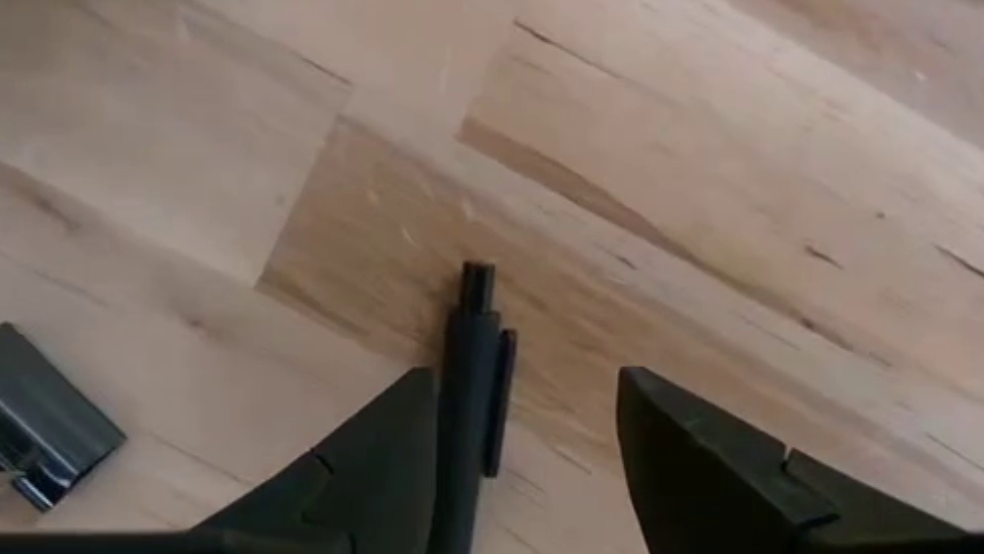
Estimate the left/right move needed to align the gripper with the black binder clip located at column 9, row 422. left 3.7 inches
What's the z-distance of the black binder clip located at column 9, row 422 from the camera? about 4.5 inches
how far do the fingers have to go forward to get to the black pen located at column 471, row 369 about 0.6 inches
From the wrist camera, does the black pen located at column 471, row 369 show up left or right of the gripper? left
